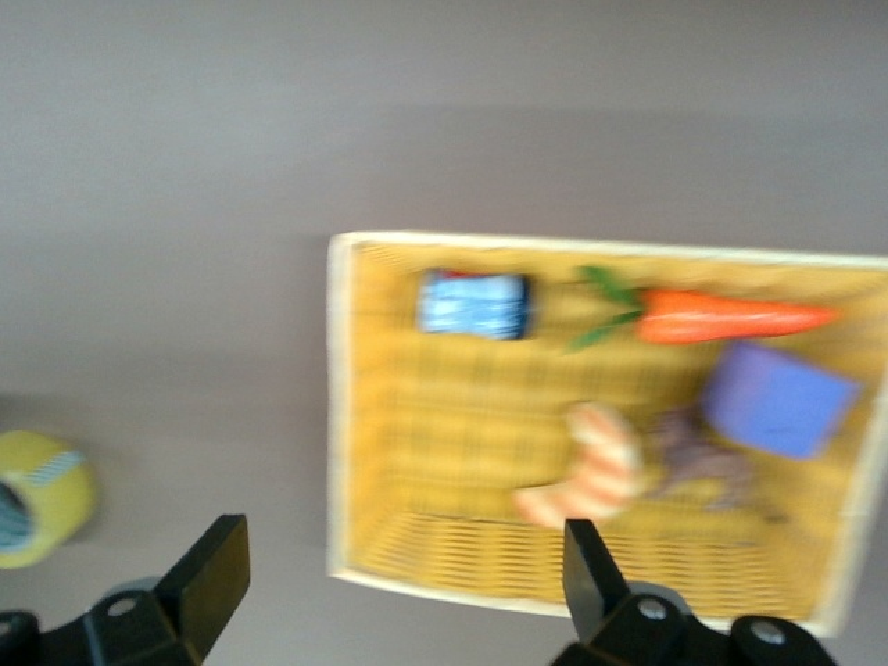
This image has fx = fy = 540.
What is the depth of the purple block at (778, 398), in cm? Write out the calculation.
Actual size ≈ 6.8 cm
Edges: (757, 449), (795, 358)
Size in the image = √((795 − 757)² + (449 − 358)²) = 99 px
Distance from the camera = focal length × actual size ÷ size in the image = 540 × 6.8 ÷ 99 = 37.1 cm
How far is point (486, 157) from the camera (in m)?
0.400
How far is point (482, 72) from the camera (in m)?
0.385
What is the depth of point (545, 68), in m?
0.381
